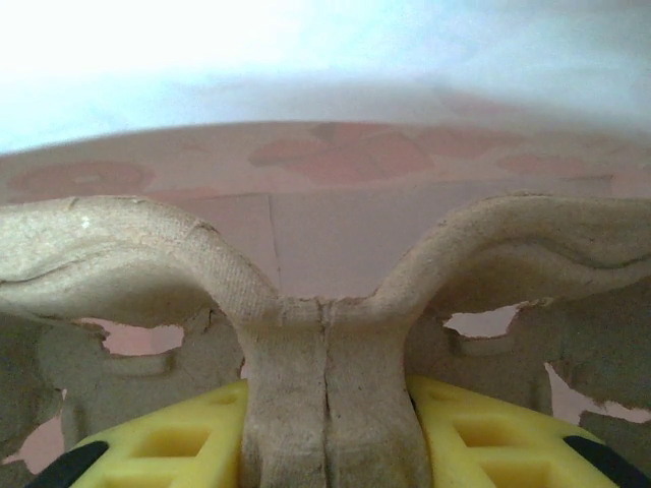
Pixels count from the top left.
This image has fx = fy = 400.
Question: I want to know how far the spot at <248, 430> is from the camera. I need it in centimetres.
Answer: Approximately 6.5 centimetres.

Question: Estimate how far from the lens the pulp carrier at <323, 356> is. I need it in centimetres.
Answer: I'd estimate 7.0 centimetres.

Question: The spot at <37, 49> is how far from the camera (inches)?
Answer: It's roughly 7.5 inches from the lens.

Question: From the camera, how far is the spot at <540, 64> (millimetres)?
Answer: Its depth is about 155 millimetres.

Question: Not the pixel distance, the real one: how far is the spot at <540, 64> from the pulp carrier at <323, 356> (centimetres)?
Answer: roughly 15.0 centimetres

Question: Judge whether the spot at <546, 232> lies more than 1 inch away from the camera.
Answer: yes

